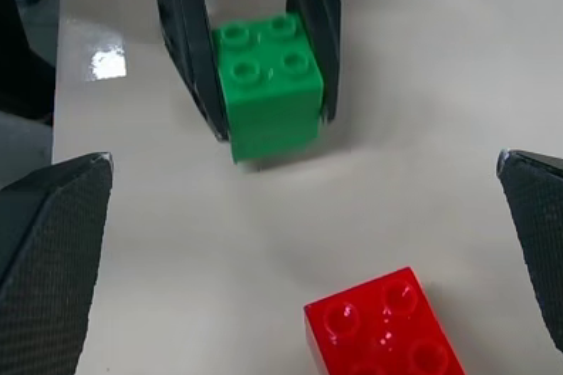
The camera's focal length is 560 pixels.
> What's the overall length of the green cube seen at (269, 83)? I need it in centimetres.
~4.6 cm
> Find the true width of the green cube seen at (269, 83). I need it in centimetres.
~3.0 cm
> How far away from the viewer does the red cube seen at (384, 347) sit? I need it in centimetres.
~13.3 cm
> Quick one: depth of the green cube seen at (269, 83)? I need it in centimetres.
~17.0 cm
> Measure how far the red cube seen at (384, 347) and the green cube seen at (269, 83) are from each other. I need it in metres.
~0.079 m
